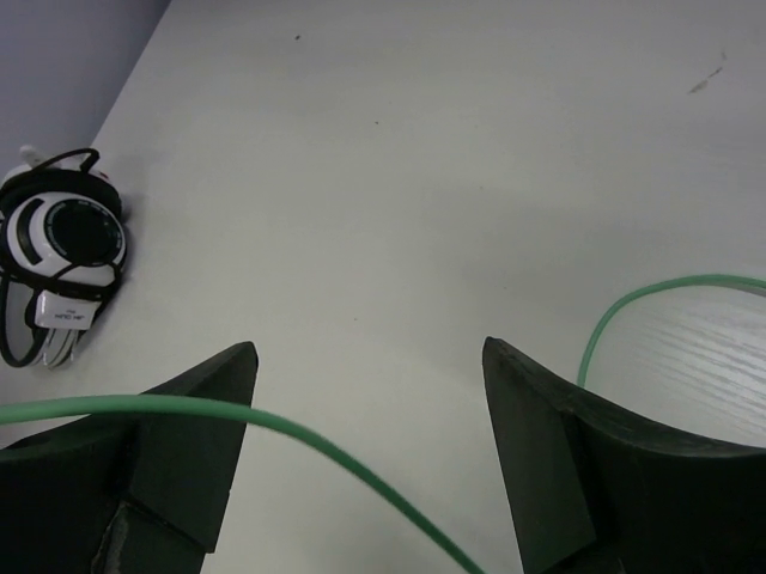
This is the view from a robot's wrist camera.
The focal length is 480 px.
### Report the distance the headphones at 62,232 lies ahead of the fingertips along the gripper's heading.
21.8 cm

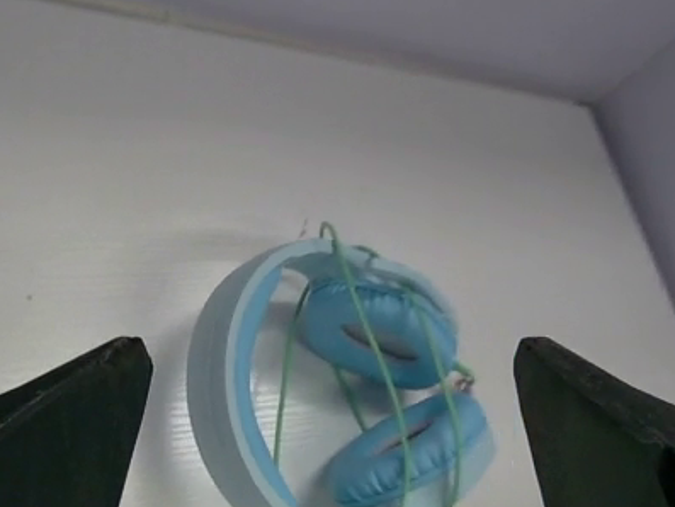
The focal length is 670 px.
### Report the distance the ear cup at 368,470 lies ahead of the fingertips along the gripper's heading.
7.4 cm

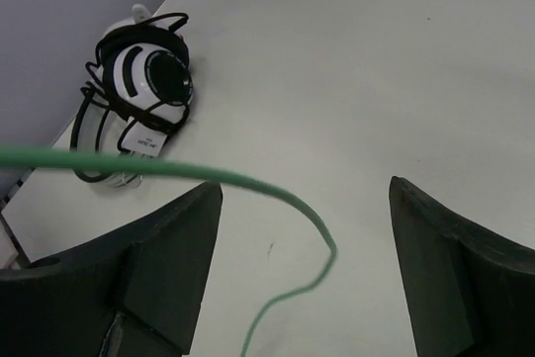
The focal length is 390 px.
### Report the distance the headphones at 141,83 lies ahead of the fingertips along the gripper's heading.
22.3 cm

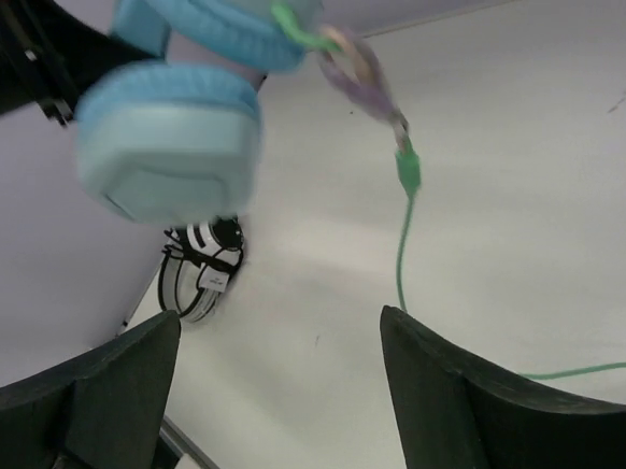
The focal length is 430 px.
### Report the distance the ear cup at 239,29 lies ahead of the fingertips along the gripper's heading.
12.2 cm

